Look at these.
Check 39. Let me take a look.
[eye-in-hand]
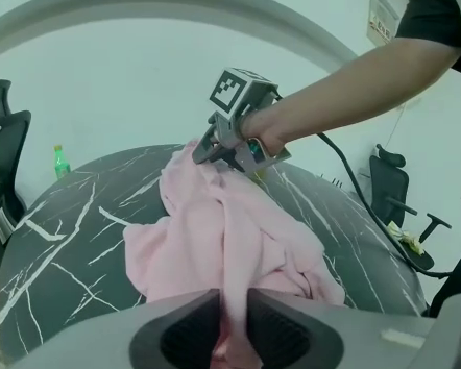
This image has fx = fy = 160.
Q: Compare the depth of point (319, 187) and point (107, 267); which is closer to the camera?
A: point (107, 267)
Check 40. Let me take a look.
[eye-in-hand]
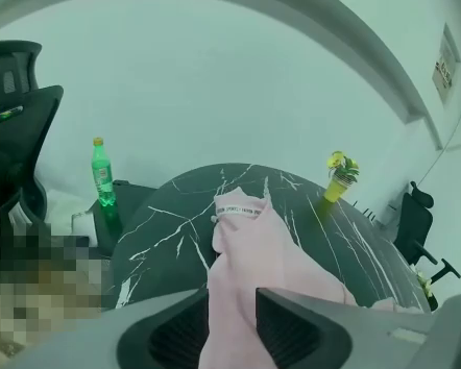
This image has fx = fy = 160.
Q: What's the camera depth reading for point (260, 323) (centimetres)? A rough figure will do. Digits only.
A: 9
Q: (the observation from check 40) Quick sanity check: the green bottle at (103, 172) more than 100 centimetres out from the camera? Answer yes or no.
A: No
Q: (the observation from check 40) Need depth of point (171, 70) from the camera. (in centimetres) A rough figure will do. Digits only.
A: 58
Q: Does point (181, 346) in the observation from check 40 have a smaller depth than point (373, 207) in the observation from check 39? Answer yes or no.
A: Yes
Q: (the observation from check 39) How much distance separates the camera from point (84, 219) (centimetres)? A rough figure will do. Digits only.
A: 16
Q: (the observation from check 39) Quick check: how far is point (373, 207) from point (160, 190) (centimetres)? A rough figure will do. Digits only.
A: 145
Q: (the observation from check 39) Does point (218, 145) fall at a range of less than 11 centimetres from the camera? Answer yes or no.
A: No
